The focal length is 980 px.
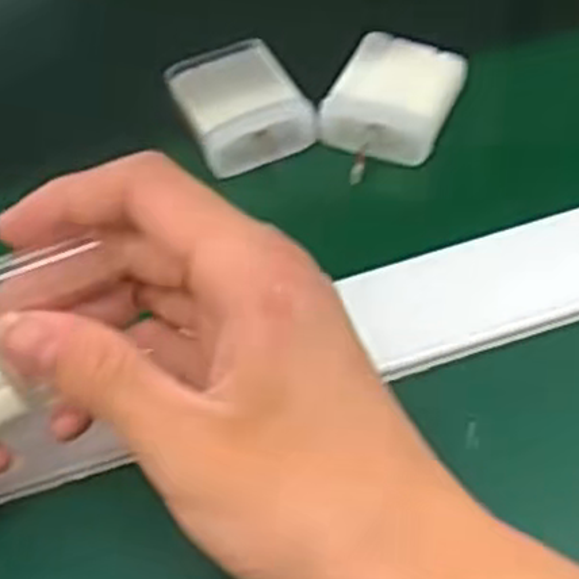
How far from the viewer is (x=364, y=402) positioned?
0.735 feet

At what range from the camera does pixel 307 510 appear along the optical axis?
0.214 m

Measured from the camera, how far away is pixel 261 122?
0.367 metres

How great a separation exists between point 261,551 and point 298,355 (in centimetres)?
4.5

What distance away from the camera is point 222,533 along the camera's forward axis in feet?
0.731

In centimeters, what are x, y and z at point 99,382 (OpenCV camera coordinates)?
(-4.7, 2.3, 23.8)

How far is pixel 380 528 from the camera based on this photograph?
21.2 centimetres

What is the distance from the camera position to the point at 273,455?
219mm

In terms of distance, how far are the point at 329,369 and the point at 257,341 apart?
0.057 feet

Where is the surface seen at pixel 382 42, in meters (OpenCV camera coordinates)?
(0.035, -0.094, 0.385)

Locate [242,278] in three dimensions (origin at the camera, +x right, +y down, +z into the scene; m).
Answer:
(-0.011, -0.002, 0.224)

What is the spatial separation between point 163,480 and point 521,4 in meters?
0.658

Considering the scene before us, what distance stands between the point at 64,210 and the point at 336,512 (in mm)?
107

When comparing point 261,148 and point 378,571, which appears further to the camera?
point 261,148

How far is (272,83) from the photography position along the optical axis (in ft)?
1.240

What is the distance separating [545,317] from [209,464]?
0.140 metres

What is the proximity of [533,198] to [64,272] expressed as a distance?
0.794ft

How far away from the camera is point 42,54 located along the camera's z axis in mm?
979

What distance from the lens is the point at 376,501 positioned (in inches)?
8.43
